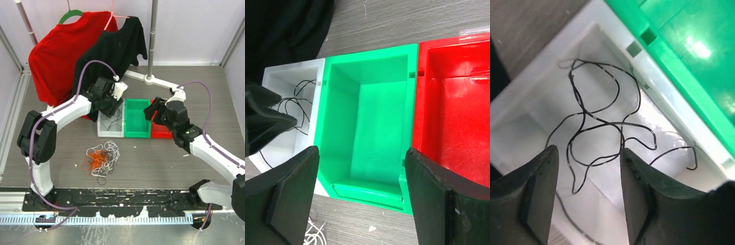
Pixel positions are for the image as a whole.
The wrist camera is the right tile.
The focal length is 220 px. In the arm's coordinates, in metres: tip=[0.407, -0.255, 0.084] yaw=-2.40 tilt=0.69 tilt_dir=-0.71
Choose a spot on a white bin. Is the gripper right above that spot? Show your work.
White bin: at (508, 109)
Where the gripper would land: (595, 130)
Gap right in the image ≈ -0.049 m
Gap up in the image ≈ 0.029 m
Image right, in the arm's axes = (cos(yaw), sin(yaw)) = (cos(-2.40), sin(-2.40)) = (-0.737, -0.675)
Image up, in the arm's axes = (-sin(yaw), cos(yaw)) = (0.675, -0.737)
Move = gap right · image right + gap up · image up = -0.049 · (-0.737, -0.675) + 0.029 · (0.675, -0.737) = (0.056, 0.012) m
Target = tip + move = (0.407, -0.255) + (0.056, 0.012) = (0.463, -0.243) m
Distance to move = √(0.056² + 0.012²) = 0.057 m
Lined up (within 0.02 m)? 0.057 ≥ 0.02, so no
